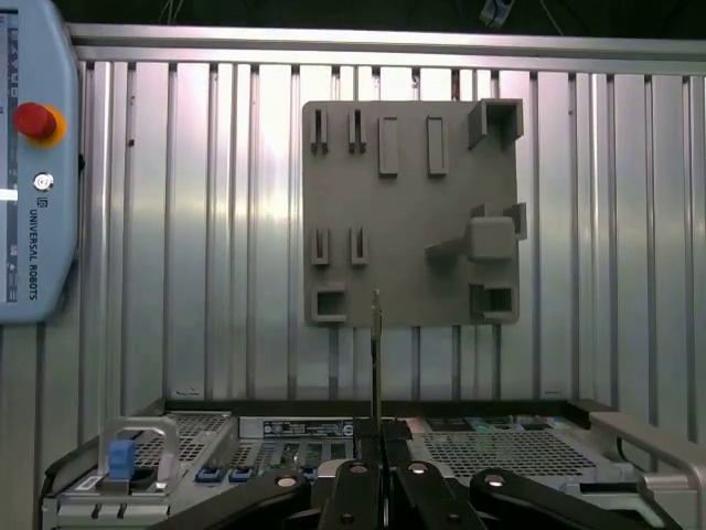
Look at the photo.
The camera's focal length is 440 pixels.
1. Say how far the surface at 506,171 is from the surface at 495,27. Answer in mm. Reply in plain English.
Best guess: 1091 mm.
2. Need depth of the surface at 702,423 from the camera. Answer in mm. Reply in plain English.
Around 427 mm.
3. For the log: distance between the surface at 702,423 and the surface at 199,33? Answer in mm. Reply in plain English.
Roughly 627 mm.
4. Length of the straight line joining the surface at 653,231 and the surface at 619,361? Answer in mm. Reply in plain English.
135 mm or so.
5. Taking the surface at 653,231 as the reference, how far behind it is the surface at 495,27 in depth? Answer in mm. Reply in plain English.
By about 841 mm.
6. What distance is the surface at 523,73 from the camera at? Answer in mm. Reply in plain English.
Roughly 436 mm.
